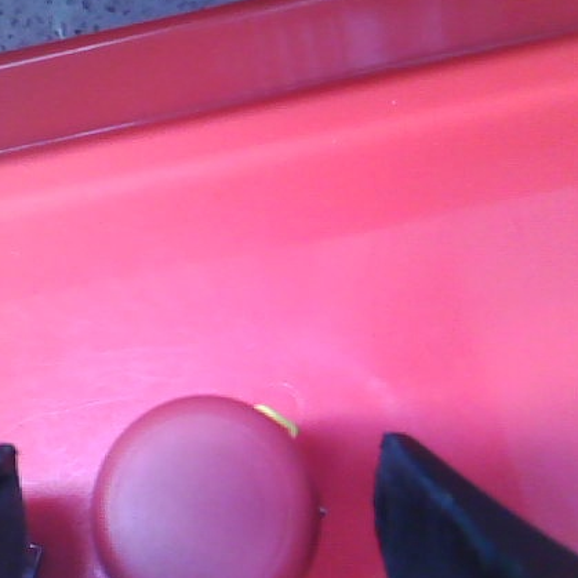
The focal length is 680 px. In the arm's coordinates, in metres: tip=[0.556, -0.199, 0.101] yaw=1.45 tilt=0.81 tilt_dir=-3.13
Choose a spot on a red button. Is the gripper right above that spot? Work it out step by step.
Red button: pixel (206, 508)
Going straight down, the gripper lands at: (211, 492)
Offset right in the image: about -0.001 m
Offset up in the image: about -0.003 m
Image right, in the arm's axes = (cos(yaw), sin(yaw)) = (cos(1.45), sin(1.45)) = (0.121, 0.993)
Image up, in the arm's axes = (-sin(yaw), cos(yaw)) = (-0.993, 0.121)
Move = offset right * image right + offset up * image up = -0.001 * (0.121, 0.993) + (-0.003) * (-0.993, 0.121) = (0.003, -0.001) m
Target = tip + move = (0.556, -0.199) + (0.003, -0.001) = (0.559, -0.200) m
Length of the move = sqrt(0.003^2 + (-0.001)^2) = 0.003 m
Lined up (within 0.02 m)? 0.003 < 0.02, so yes
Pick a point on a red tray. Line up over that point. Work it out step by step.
Red tray: pixel (37, 244)
Going straight down, the gripper lands at: (211, 492)
Offset right in the image: about -0.065 m
Offset up in the image: about 0.093 m
Image right, in the arm's axes = (cos(yaw), sin(yaw)) = (cos(1.45), sin(1.45)) = (0.121, 0.993)
Image up, in the arm's axes = (-sin(yaw), cos(yaw)) = (-0.993, 0.121)
Move = offset right * image right + offset up * image up = -0.065 * (0.121, 0.993) + 0.093 * (-0.993, 0.121) = (-0.100, -0.053) m
Target = tip + move = (0.556, -0.199) + (-0.100, -0.053) = (0.456, -0.252) m
Length of the move = sqrt((-0.100)^2 + (-0.053)^2) = 0.113 m
Lined up to begin with (within 0.02 m)? 0.113 >= 0.02, so no
